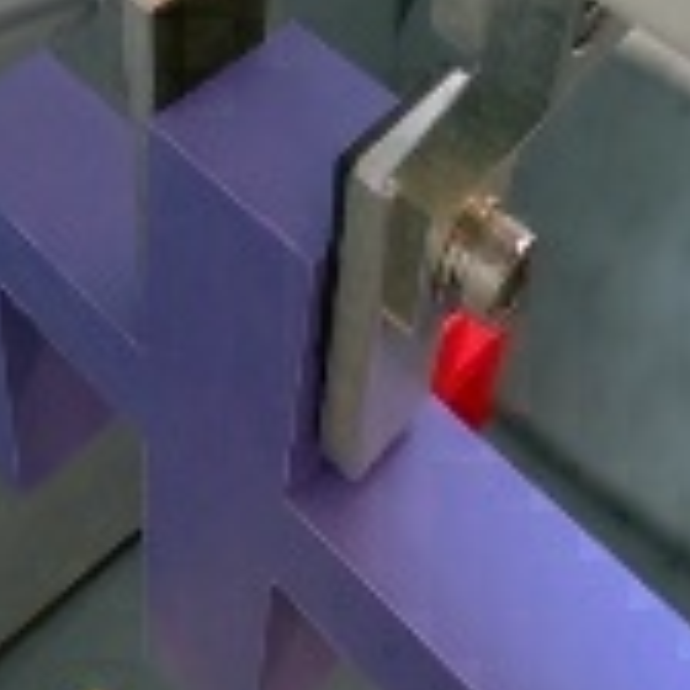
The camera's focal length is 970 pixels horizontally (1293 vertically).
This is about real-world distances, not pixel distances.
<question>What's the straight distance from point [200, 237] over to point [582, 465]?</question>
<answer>That's roughly 55 cm.</answer>
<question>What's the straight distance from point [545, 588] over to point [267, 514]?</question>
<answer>That's roughly 4 cm.</answer>
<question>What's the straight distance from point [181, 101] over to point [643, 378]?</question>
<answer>That's roughly 56 cm.</answer>
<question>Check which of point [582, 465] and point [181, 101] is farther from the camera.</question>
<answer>Point [582, 465] sits farther back.</answer>
